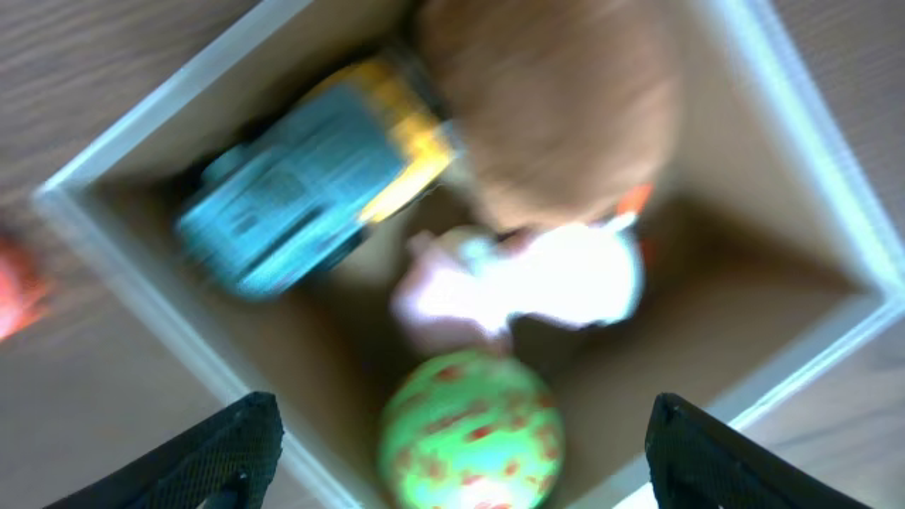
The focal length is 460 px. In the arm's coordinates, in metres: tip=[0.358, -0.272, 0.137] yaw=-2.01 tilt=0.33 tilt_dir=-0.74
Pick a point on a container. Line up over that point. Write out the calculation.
Container: at (774, 270)
Where the gripper would land: (429, 301)
Gap right in the image ~ 0.145 m
Gap up in the image ~ 0.014 m
Image right, in the arm's axes = (cos(yaw), sin(yaw)) = (cos(-2.01), sin(-2.01)) = (-0.425, -0.905)
Image up, in the arm's axes = (-sin(yaw), cos(yaw)) = (0.905, -0.425)
Move = gap right * image right + gap up * image up = 0.145 * (-0.425, -0.905) + 0.014 * (0.905, -0.425) = (-0.049, -0.137) m
Goal = tip + move = (0.358, -0.272) + (-0.049, -0.137) = (0.309, -0.409) m
Length of the move = sqrt((-0.049)**2 + (-0.137)**2) = 0.145 m
Lined up already (within 0.02 m)? 0.145 >= 0.02, so no
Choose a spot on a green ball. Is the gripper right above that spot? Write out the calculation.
Green ball: at (470, 454)
Where the gripper would land: (429, 301)
Gap right in the image ~ 0.011 m
Gap up in the image ~ -0.040 m
Image right, in the arm's axes = (cos(yaw), sin(yaw)) = (cos(-2.01), sin(-2.01)) = (-0.425, -0.905)
Image up, in the arm's axes = (-sin(yaw), cos(yaw)) = (0.905, -0.425)
Move = gap right * image right + gap up * image up = 0.011 * (-0.425, -0.905) + (-0.040) * (0.905, -0.425) = (-0.041, 0.007) m
Goal = tip + move = (0.358, -0.272) + (-0.041, 0.007) = (0.317, -0.265) m
Length of the move = sqrt((-0.041)**2 + 0.007**2) = 0.042 m
Lined up (within 0.02 m)? 0.042 >= 0.02, so no
